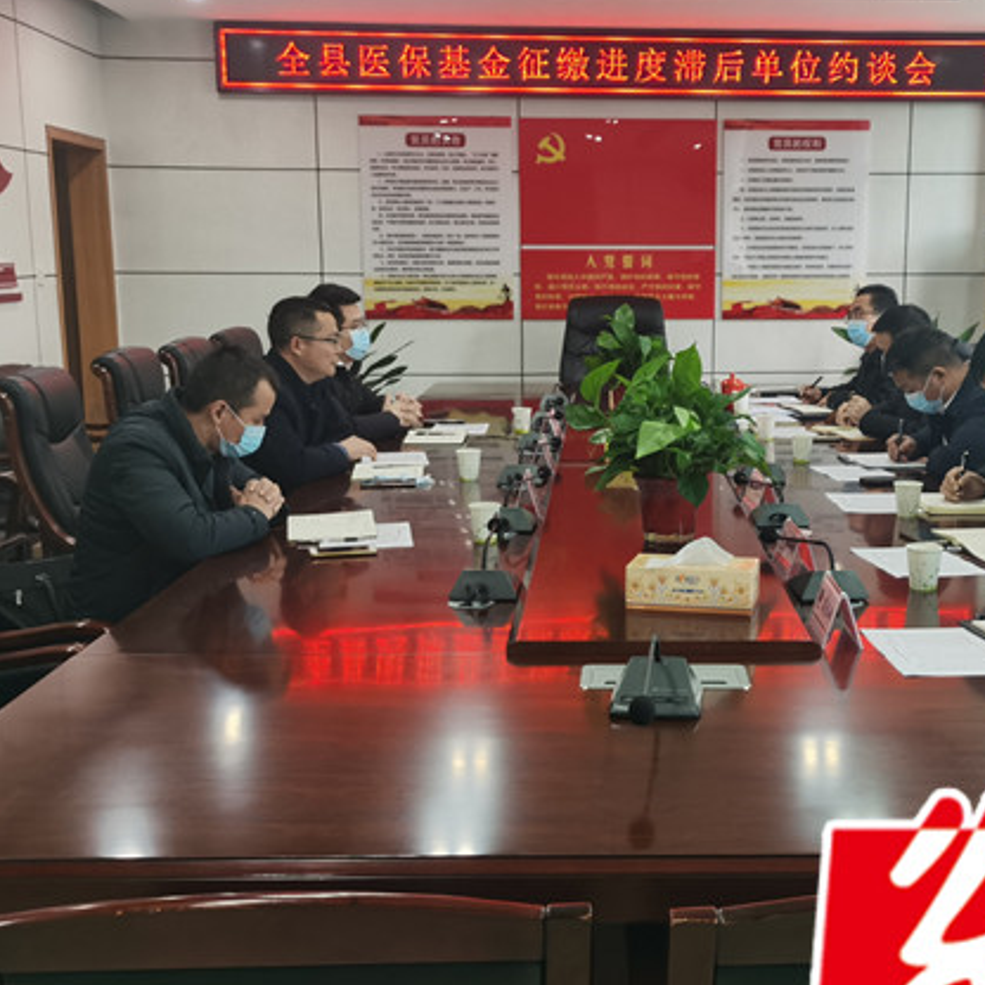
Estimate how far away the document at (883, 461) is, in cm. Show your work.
Edge pixels: (838, 457), (919, 465)
Physical size parallel to the image plane ≈ 26.6 cm
Size in the image = sqrt((919 - 838)^2 + (465 - 457)^2) = 81 px
Focal length ≈ 1480 px
Distance = focal length * physical size / size in the image = 1480 * 26.6 / 81 = 486.0 cm
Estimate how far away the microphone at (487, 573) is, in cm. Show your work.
Edge pixels: (493, 516), (493, 608)
Physical size parallel to the image plane ≈ 18.4 cm
Size in the image = 608 - 516 = 92 px
Distance = focal length * physical size / size in the image = 1480 * 18.4 / 92 = 296.0 cm
